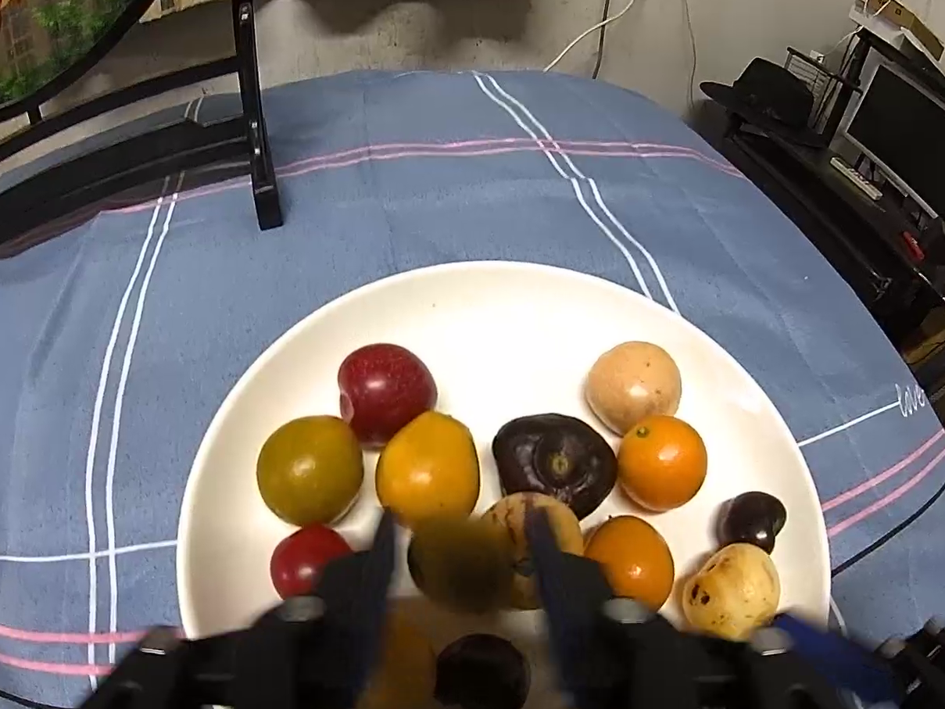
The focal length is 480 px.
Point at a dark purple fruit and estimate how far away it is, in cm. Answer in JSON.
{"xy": [553, 462], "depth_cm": 17.4}
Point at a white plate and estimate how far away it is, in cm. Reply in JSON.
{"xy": [306, 337], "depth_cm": 19.2}
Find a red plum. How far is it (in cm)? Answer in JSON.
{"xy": [388, 392], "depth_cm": 17.3}
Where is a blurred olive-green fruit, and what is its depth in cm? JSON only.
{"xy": [462, 569], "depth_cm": 14.0}
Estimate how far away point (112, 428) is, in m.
0.189
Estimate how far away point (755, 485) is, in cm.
18.9
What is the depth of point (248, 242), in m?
0.281
